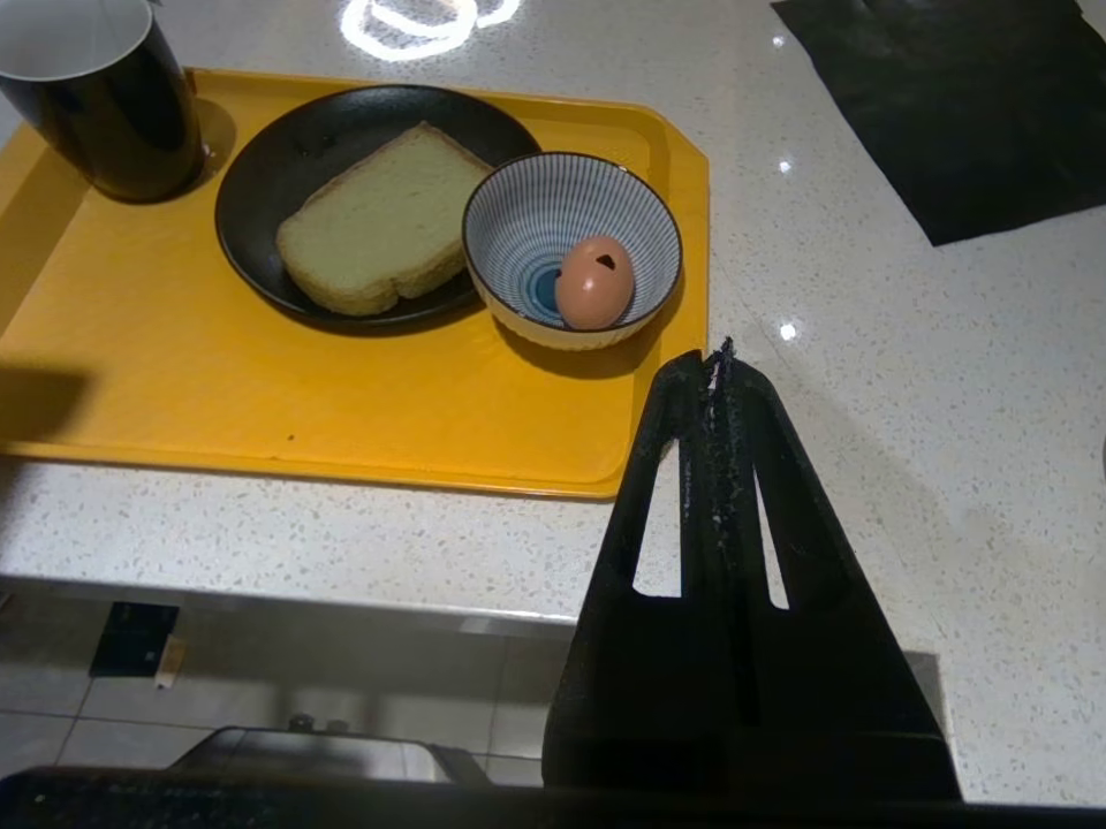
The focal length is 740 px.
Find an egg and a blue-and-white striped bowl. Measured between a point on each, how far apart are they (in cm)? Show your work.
Egg: at (595, 280), depth ≈ 36.0 cm
Blue-and-white striped bowl: at (559, 197), depth ≈ 39.3 cm
Gap across the image ≈ 5.4 cm
Depth gap = 39.3 − 36.0 = 3.3 cm
Total distance = √(gap across the image² + depth gap²) = √(5.4² + 3.3²) = 6.3 cm
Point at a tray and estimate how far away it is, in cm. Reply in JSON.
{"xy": [108, 355], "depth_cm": 38.7}
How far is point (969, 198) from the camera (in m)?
0.487
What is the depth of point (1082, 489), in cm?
38.4
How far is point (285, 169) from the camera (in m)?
0.451
